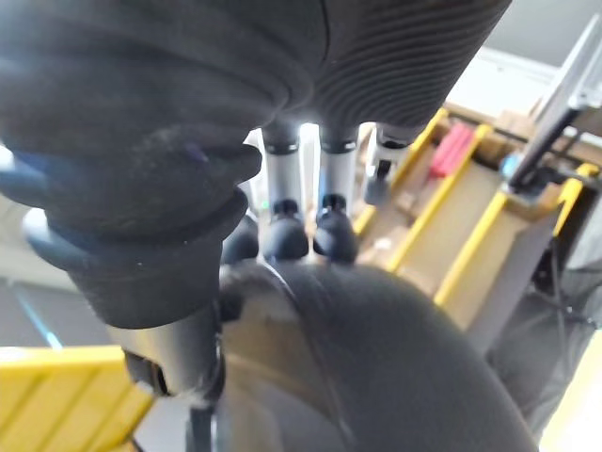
How far into the scene is the surface at [458, 58], counting from the camera? No need to be exact. The range from the camera to the surface at [458, 58] is 70 millimeters.
The surface at [52, 43] vs the surface at [365, 291]: is the first one nearer the camera? Answer yes or no. Yes.
What is the depth value of the surface at [245, 165]? No need to be exact. From the viewpoint of this photo, the surface at [245, 165] is 67 millimeters away.
the depth at the surface at [343, 243]? No need to be exact. The surface at [343, 243] appears at a camera distance of 133 millimeters.
What distance is there between the surface at [343, 243] and the surface at [458, 58]? No need to be exact. The real-world distance between the surface at [343, 243] and the surface at [458, 58] is approximately 80 millimeters.
Give me the depth of the surface at [151, 290]. No need to be exact. The distance from the camera to the surface at [151, 290] is 63 millimeters.
Work out how far the surface at [198, 331] is from the camera's viewpoint. No need to be exact. The picture puts the surface at [198, 331] at a depth of 73 millimeters.
distance from the surface at [198, 331] to the surface at [365, 291]? No need to be exact. Between the surface at [198, 331] and the surface at [365, 291], the distance is 53 millimeters.
